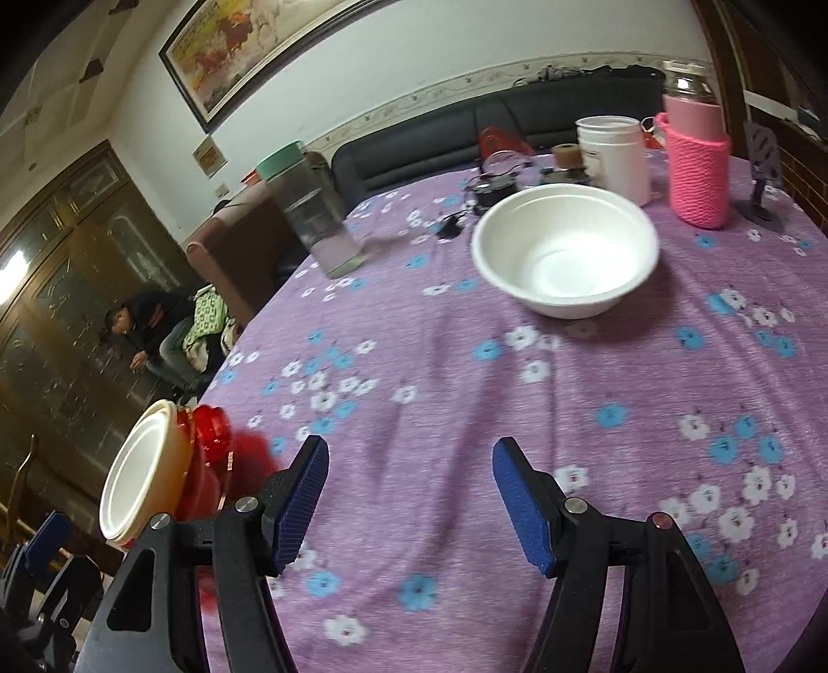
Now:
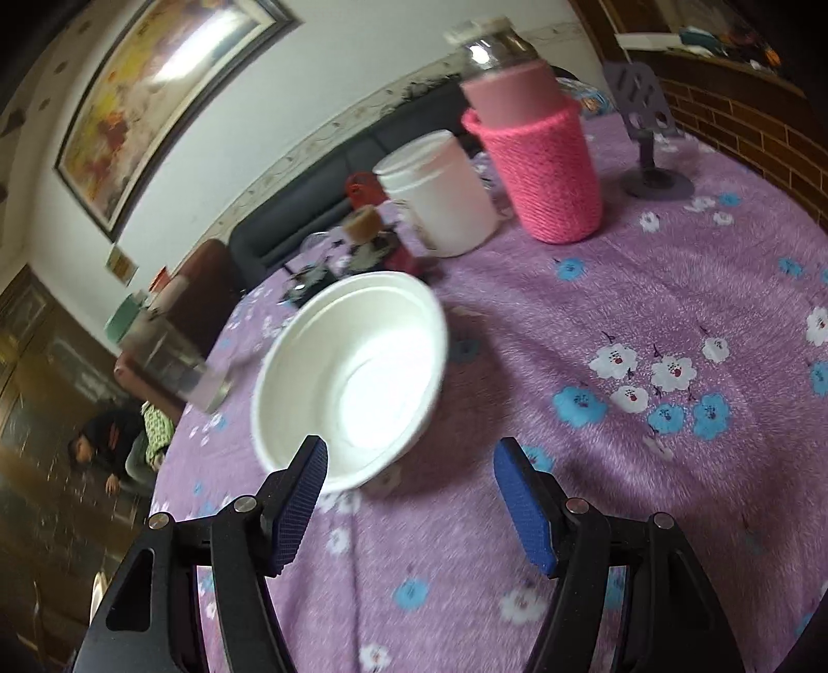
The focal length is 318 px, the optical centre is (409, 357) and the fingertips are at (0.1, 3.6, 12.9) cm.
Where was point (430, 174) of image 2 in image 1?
[622, 143]
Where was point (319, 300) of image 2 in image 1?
[537, 190]
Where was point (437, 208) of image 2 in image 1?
[618, 169]
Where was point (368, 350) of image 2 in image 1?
[564, 241]
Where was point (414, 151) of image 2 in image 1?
[608, 121]
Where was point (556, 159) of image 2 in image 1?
[712, 167]
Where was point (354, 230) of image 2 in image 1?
[559, 156]
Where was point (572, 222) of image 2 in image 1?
[709, 213]
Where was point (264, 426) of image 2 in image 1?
[488, 258]
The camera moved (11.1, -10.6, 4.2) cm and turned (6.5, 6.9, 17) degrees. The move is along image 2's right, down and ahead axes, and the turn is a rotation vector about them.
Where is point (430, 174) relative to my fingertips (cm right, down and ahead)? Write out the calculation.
Match in image 1: (622, 143)
Lens distortion: too large to triangulate
Estimated depth ≈ 23.2 cm
Right of the camera ≈ 1.8 cm
Down from the camera ≈ -15.1 cm
From the fingertips = (right, down, depth) - fingertips = (1.8, -15.1, 23.2) - (0.1, 3.6, 12.9) = (1.7, -18.7, 10.3) cm
Between the fingers? no
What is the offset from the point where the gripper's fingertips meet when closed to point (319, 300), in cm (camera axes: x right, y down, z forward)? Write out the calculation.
Match in image 1: (537, 190)
Lens distortion: too large to triangulate
Estimated depth ≈ 23.3 cm
Right of the camera ≈ -6.8 cm
Down from the camera ≈ -4.3 cm
From the fingertips = (right, down, depth) - fingertips = (-6.8, -4.3, 23.3) - (0.1, 3.6, 12.9) = (-6.9, -7.9, 10.4) cm
Between the fingers? no
